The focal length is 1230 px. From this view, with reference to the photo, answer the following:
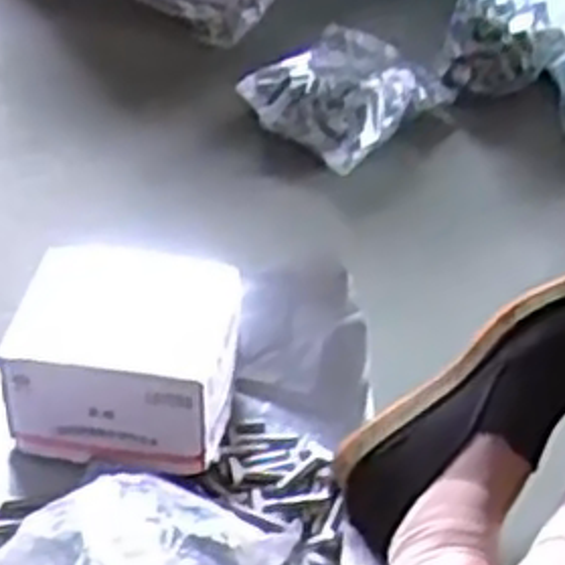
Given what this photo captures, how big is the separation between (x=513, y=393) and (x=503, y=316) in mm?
60

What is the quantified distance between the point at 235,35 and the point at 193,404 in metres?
0.63

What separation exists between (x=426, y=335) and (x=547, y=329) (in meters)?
0.22

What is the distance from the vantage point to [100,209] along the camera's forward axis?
3.685 ft

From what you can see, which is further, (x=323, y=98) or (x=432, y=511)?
(x=323, y=98)

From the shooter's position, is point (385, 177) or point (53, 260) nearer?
point (53, 260)

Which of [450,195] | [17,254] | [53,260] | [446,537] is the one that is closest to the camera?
[446,537]

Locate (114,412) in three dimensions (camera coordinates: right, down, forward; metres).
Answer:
(-0.115, 0.088, 0.835)

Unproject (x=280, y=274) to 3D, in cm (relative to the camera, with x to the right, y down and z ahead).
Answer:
(-0.2, -0.6, 97.9)

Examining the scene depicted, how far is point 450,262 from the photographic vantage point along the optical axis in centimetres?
112.3

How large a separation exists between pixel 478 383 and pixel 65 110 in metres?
0.58

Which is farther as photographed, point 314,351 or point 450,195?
point 450,195

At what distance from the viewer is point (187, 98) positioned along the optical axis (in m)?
1.27

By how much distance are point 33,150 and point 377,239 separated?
33.5 cm

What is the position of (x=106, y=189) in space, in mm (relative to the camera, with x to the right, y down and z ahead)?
(-163, -86, 1146)

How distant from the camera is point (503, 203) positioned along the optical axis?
1.19m

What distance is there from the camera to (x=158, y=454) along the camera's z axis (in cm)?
85.6

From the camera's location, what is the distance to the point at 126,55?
1.32 m

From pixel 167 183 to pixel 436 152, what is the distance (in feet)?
0.90

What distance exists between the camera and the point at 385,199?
3.862 feet

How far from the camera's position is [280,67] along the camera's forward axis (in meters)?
1.22

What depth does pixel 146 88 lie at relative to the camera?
1282 millimetres

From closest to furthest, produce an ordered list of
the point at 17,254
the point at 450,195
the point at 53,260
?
the point at 53,260 < the point at 17,254 < the point at 450,195
